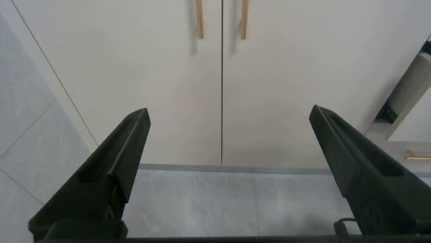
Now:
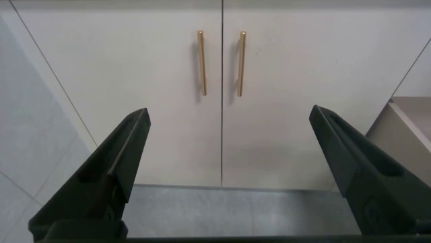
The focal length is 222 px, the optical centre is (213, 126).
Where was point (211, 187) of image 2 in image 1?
[210, 170]
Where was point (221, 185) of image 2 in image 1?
[220, 164]
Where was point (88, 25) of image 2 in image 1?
out of view
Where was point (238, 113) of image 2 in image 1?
[240, 67]
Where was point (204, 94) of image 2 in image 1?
[201, 38]
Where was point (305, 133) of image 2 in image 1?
[318, 95]
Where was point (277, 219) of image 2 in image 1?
[283, 203]
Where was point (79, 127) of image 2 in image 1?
[58, 91]
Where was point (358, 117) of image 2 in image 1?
[382, 72]
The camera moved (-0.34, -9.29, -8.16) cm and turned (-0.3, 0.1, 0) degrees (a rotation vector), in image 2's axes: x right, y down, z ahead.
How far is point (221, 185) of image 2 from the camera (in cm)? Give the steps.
In image 1: (220, 164)
Lens distortion: small
Corrected for the turn = (220, 164) rotated by (0.3, -0.1, 0) degrees = (220, 163)
Parallax in y = 163 − 185 = -22 px
Pixels from centre = 163 − 126 = 37 px
Depth = (focal length × move down − pixels from centre × move ahead) ÷ parallax = (222 × (-9.29) − 37 × (-8.16)) ÷ (-22) = (-2062.38 − (-301.92)) ÷ (-22) = -1760.46 ÷ (-22) = 80.0 cm
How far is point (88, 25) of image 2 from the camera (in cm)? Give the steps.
In image 1: out of view, so can't triangulate
Estimated depth ≈ 41.4 cm
